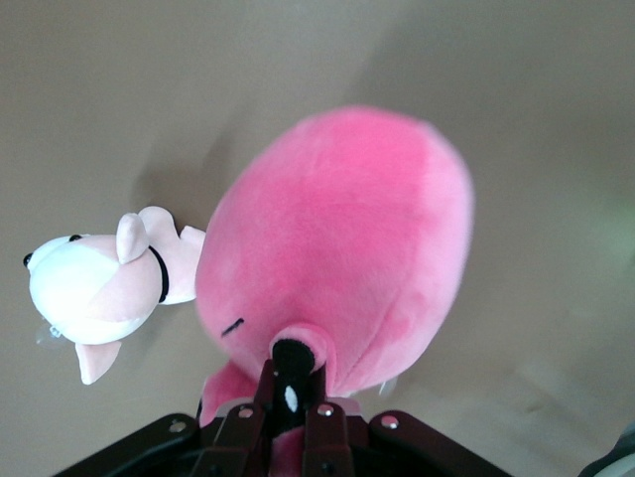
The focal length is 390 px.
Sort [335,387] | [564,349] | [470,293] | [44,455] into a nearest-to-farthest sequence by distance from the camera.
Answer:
[335,387], [470,293], [564,349], [44,455]

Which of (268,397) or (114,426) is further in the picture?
(114,426)

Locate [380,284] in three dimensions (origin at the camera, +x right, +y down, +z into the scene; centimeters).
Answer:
(2.9, 2.1, 18.1)

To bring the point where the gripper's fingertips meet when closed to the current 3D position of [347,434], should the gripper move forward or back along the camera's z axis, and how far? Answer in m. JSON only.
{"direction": "back", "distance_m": 0.056}

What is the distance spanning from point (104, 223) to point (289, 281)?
391 mm

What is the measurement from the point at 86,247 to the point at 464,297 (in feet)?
1.48

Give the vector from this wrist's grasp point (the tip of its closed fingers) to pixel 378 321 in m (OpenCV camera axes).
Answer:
(0.038, -0.022, 0.016)

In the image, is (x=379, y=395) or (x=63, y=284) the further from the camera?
(x=379, y=395)

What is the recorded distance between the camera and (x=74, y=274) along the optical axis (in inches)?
12.78

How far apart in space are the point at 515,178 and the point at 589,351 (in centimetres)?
29.9

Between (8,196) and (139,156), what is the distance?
17.2cm

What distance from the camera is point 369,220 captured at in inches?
7.26

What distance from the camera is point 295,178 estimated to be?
193 mm

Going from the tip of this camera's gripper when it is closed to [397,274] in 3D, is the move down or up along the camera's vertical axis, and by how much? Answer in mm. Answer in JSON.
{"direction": "up", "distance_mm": 43}

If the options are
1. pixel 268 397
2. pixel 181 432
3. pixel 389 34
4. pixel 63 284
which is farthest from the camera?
pixel 389 34

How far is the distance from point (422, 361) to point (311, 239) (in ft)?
1.45

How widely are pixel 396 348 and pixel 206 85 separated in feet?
1.20

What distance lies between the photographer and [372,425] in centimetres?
11.1

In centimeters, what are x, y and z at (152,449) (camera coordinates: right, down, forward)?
(-4.4, 5.5, 9.9)

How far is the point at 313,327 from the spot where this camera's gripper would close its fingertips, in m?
0.02

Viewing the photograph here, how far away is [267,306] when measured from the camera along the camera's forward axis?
7.09 inches

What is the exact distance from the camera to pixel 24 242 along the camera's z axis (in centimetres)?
48.2

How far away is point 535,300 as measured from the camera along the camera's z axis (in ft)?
1.73

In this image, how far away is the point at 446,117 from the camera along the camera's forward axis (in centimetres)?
44.2

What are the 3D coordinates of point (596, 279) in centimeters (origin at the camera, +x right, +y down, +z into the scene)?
(37.7, 5.4, 51.8)

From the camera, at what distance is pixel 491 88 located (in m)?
0.43

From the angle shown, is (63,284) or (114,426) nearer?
(63,284)
